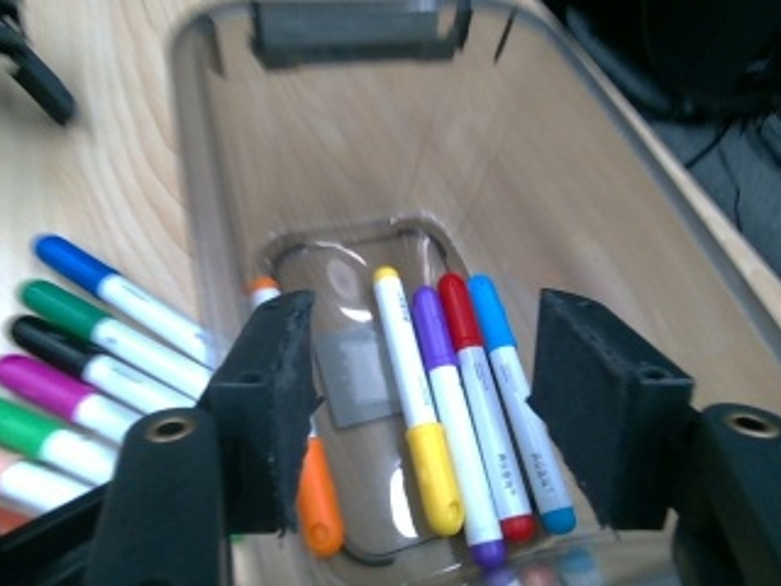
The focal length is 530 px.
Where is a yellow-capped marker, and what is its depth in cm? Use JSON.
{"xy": [425, 433], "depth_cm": 23.9}
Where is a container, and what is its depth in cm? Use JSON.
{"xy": [408, 135], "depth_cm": 28.2}
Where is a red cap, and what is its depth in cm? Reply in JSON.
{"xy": [464, 333], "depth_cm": 26.8}
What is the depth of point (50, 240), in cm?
26.5
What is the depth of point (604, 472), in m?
0.077
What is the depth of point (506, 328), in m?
0.276
